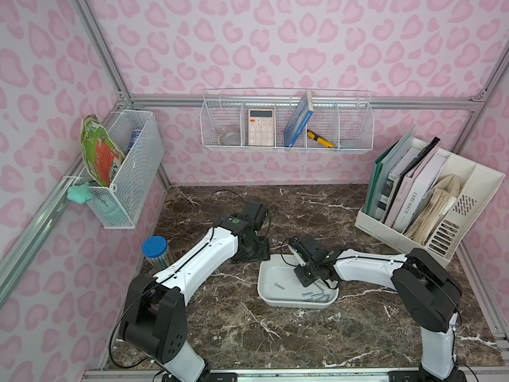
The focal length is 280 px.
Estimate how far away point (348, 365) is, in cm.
78.8
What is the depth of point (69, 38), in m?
0.735
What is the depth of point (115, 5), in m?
0.775
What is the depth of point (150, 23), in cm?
80.7
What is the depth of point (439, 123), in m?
1.061
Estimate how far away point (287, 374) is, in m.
0.778
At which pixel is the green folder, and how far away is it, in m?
(383, 165), 0.847 m
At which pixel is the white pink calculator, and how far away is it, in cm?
(260, 121), 97.1 cm
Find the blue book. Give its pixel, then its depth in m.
(305, 109), 0.883 m
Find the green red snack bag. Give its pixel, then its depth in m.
(101, 153), 0.768 m
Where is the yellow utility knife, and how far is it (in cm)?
(311, 135), 100.5 cm
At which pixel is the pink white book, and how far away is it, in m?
(422, 175), 0.887 m
